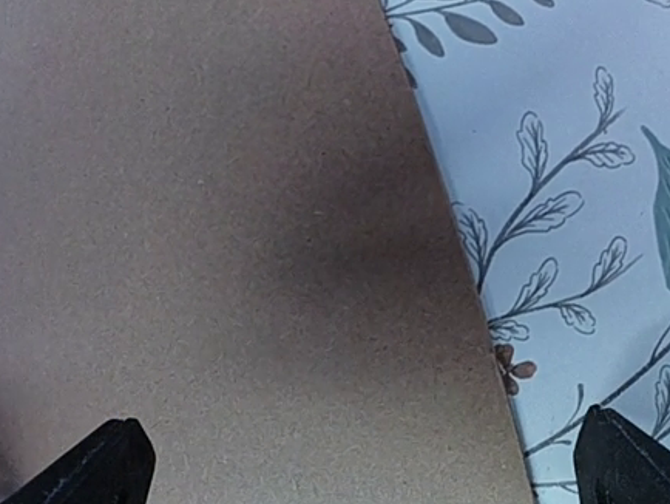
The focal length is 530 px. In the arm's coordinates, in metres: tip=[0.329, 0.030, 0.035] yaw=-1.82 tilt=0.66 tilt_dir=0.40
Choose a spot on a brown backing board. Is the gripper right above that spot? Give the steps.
Brown backing board: at (190, 224)
Spot straight below the gripper: (411, 406)
Error right in the picture ≈ -0.066 m
Error up in the picture ≈ 0.045 m
Picture right, in the arm's axes = (cos(yaw), sin(yaw)) = (cos(-1.82), sin(-1.82)) = (-0.247, -0.969)
Picture up, in the arm's axes = (-sin(yaw), cos(yaw)) = (0.969, -0.247)
Move = error right × picture right + error up × picture up = -0.066 × (-0.247, -0.969) + 0.045 × (0.969, -0.247) = (0.060, 0.053) m
Goal = tip + move = (0.329, 0.030) + (0.060, 0.053) = (0.389, 0.083) m
Length of the move = √(0.060² + 0.053²) = 0.080 m
Lined up (within 0.02 m)? 0.080 ≥ 0.02, so no
